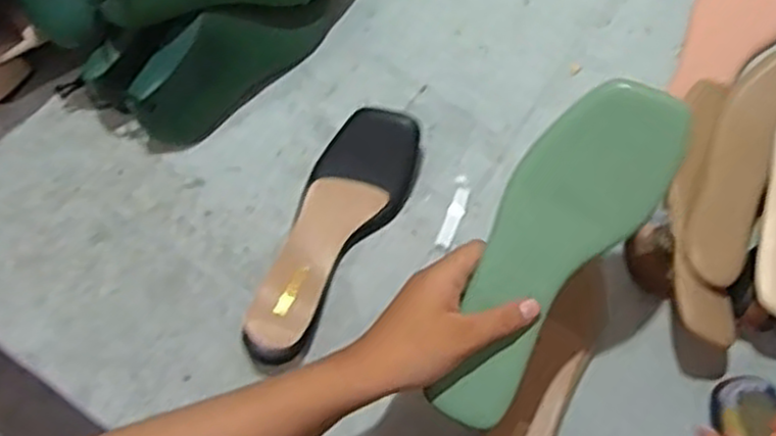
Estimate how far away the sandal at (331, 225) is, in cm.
64.2
